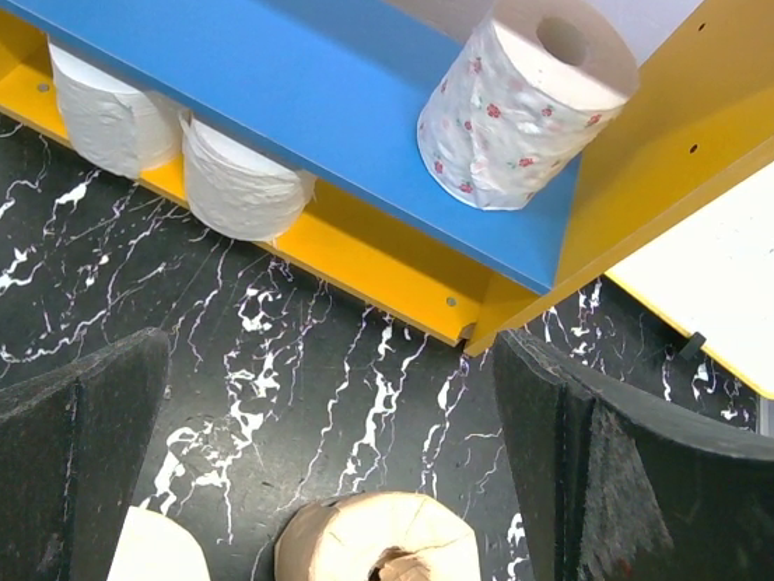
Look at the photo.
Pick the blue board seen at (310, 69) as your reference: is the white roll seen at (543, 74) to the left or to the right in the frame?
right
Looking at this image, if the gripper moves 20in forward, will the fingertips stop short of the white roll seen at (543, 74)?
no
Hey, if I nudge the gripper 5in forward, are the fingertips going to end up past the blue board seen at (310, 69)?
no
